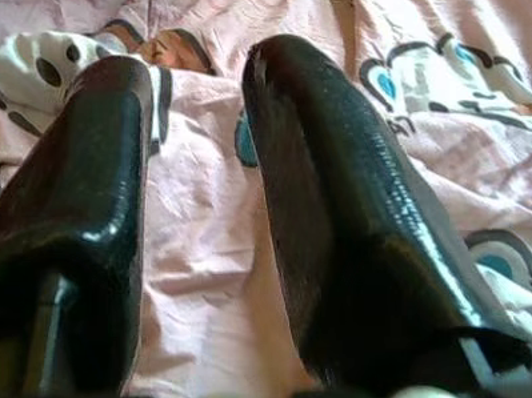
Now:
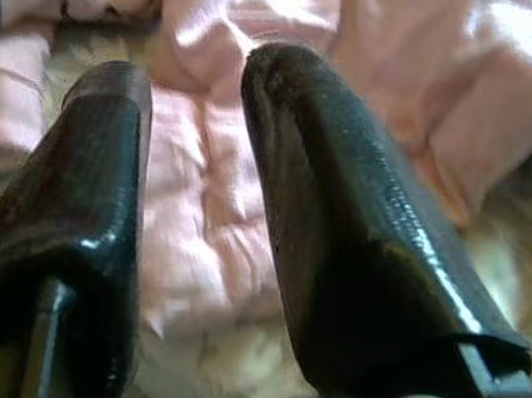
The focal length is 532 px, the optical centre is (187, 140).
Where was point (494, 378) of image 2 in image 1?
on the gripper
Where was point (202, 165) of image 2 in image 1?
out of view
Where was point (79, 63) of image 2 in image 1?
hidden
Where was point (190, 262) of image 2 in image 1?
out of view
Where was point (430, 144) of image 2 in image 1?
out of view
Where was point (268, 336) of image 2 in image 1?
out of view
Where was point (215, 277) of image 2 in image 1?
out of view
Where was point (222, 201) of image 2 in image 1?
out of view
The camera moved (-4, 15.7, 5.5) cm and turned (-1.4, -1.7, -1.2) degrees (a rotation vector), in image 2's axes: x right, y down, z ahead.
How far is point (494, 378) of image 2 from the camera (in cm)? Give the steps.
In image 1: it moves with the camera, so can't triangulate
Depth ≈ 6.6 cm
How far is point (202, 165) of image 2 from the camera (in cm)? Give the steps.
In image 1: out of view, so can't triangulate
Depth ≈ 26.9 cm
